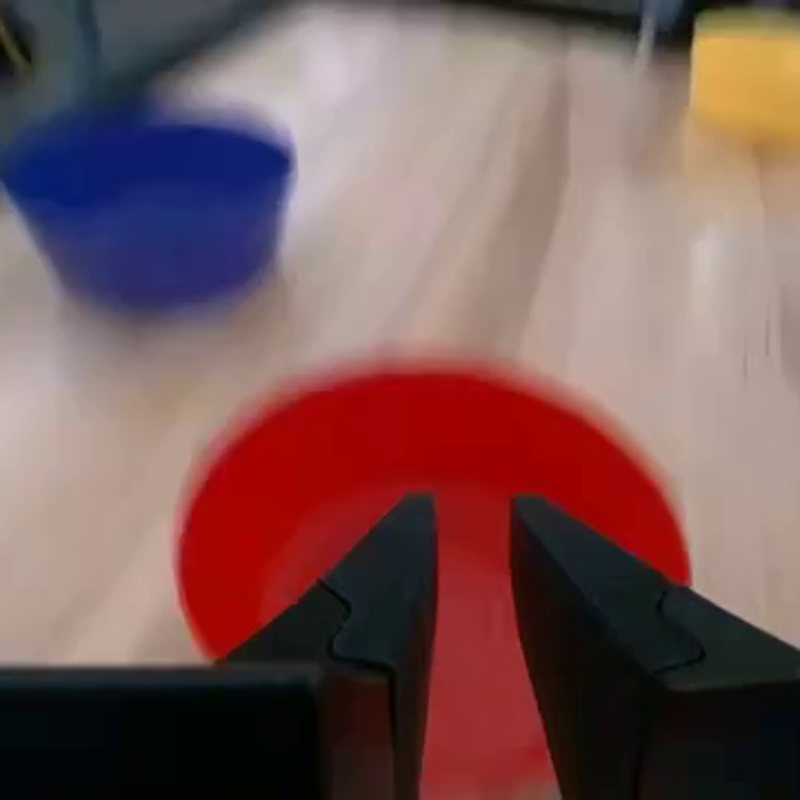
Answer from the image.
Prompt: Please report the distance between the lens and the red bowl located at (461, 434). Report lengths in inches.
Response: 8.7 inches.

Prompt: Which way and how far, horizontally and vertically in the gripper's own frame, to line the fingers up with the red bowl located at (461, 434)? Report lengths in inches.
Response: Right: 0.2 inches, down: 1.1 inches.

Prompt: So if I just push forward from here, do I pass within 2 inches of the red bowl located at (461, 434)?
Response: Yes

